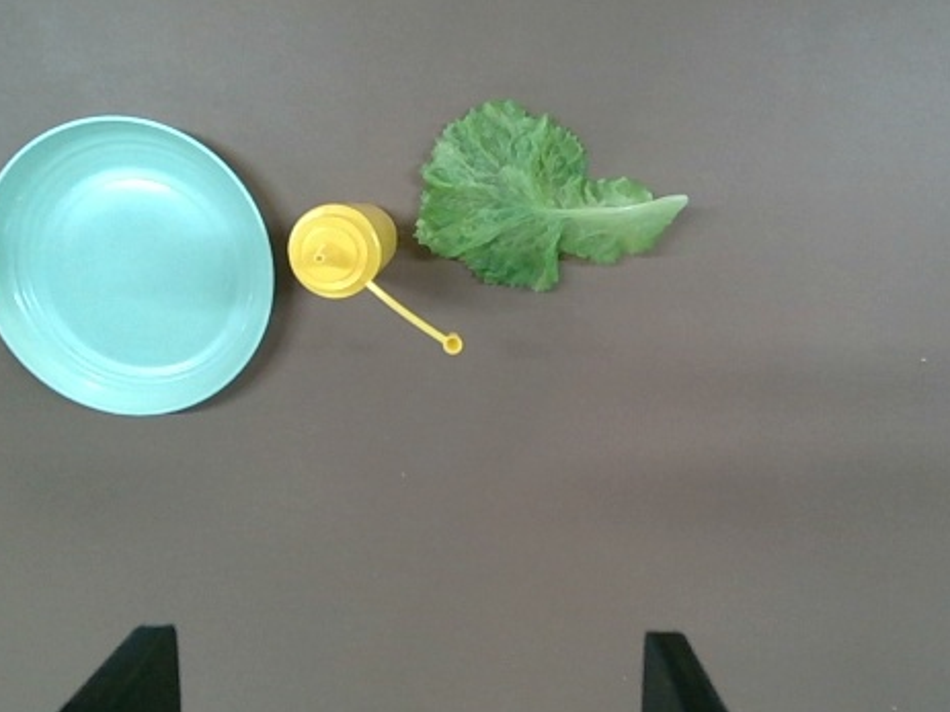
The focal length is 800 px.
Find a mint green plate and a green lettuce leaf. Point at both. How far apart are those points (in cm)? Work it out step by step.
Mint green plate: pixel (126, 263), depth ≈ 54.4 cm
Green lettuce leaf: pixel (509, 202), depth ≈ 52.2 cm
Offset in the image plane ≈ 26.5 cm
Depth offset = 54.4 - 52.2 = 2.2 cm
Distance = √(offset in the image plane² + depth offset²) = √(26.5² + 2.2²) = 26.6 cm
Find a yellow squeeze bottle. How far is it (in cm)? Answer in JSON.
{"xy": [339, 243], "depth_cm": 39.8}
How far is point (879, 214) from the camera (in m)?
0.538
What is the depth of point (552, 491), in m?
0.582
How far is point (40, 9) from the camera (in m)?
0.515
